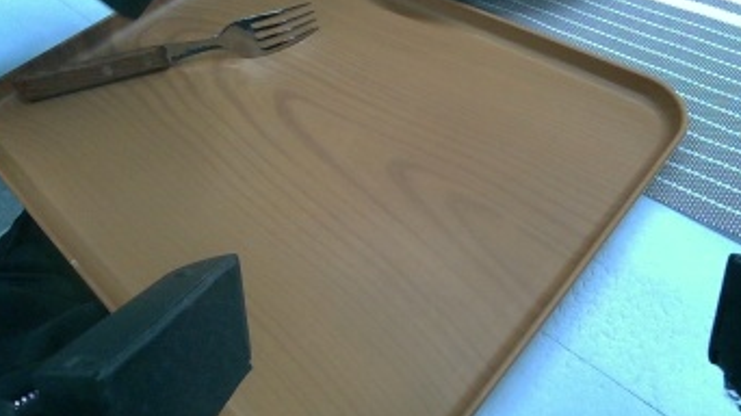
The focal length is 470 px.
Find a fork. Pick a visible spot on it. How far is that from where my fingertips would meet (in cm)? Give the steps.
Where the fingertips would meet: at (471, 269), depth: about 11.2 cm
Fork: at (261, 33), depth: about 32.8 cm
Forward = object depth - fingertip depth = 32.8 - 11.2 = 21.6 cm
Right of the fingertips: about -13.0 cm
Down from the fingertips: about -15.2 cm
Distance = sqrt(forward^2 + right^2 + down^2) = sqrt(21.6^2 + (-13.0)^2 + (-15.2)^2) = 29.4 cm
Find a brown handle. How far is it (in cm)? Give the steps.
Location: (98, 72)
Opposite edges: (19, 91), (166, 55)
Size in the image = sqrt((166 - 19)^2 + (91 - 55)^2) = 151 px
Physical size: about 10.1 cm
Distance = focal length * physical size / size in the image = 470 * 10.1 / 151 = 31.4 cm
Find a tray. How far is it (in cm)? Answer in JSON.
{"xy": [414, 161], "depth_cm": 25.0}
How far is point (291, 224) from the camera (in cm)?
23.6
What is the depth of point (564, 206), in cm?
22.5
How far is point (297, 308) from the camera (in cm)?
21.0
